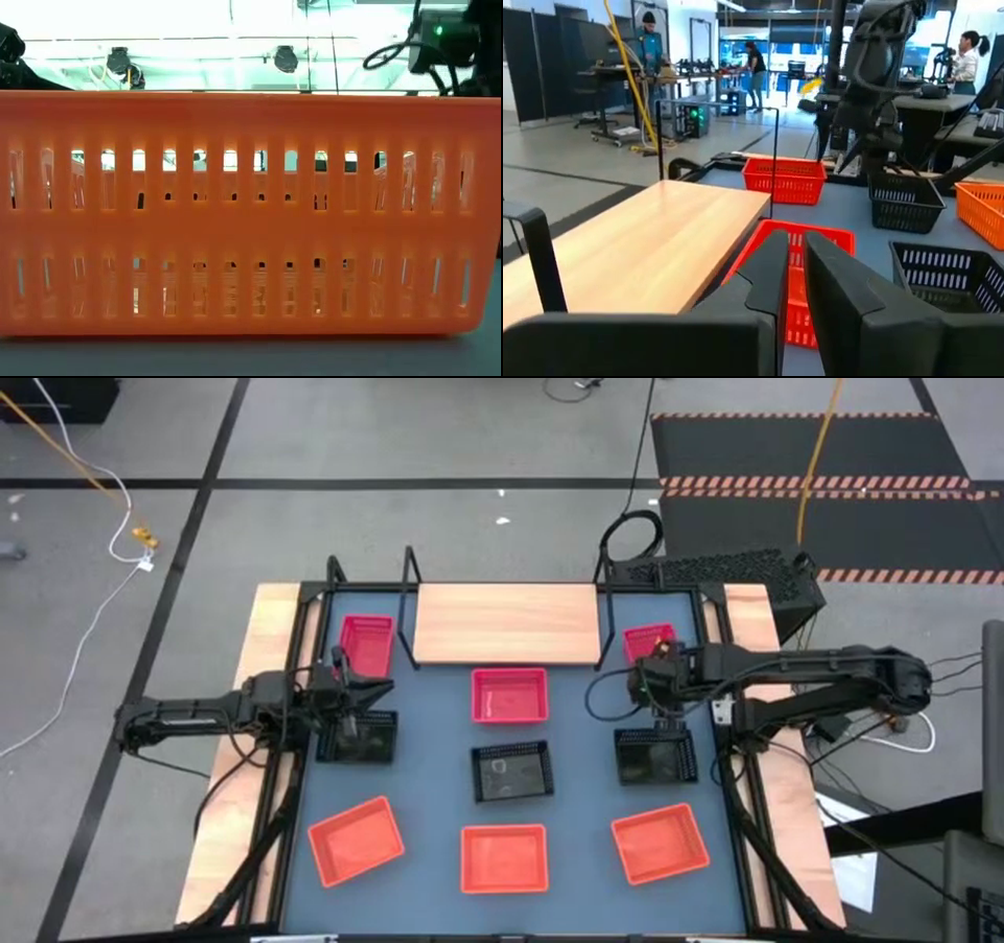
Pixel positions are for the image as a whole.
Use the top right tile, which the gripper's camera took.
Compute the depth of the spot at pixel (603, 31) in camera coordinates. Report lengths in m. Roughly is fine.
4.7 meters

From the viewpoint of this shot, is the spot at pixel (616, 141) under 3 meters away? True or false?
False

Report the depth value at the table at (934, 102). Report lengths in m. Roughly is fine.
1.1 meters

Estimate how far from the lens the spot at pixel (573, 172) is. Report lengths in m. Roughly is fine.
3.3 meters

